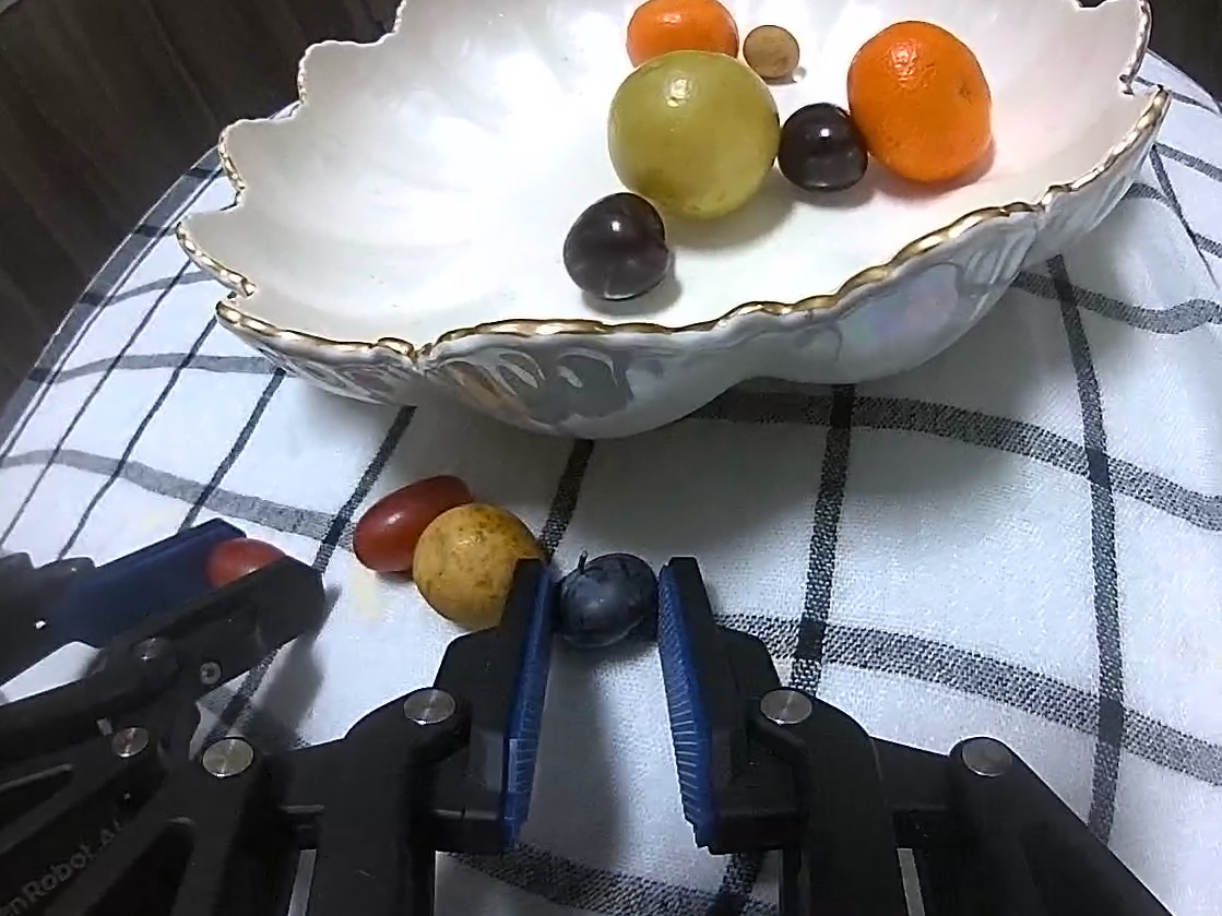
the dark grape at (615, 248) measured width: 2.7 cm
the bowl at (390, 238) or the checked cloth farther away: the bowl
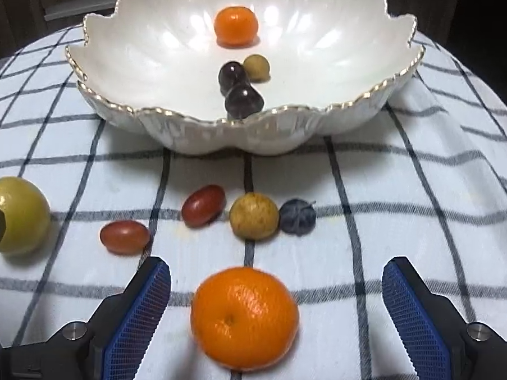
the tan round fruit at (254, 213) measured width: 2.7 cm
the big orange at (244, 314) or the scalloped white bowl farther away: the scalloped white bowl
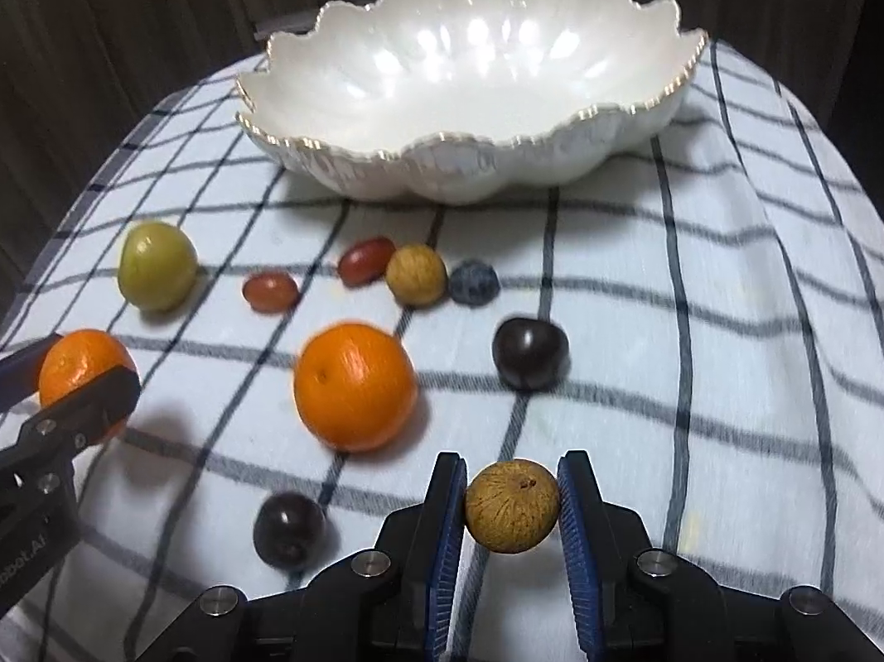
the small yellow-brown fruit at (418, 276) measured width: 2.7 cm
the white scalloped bowl or the green fruit at (156, 269) farther away: the white scalloped bowl
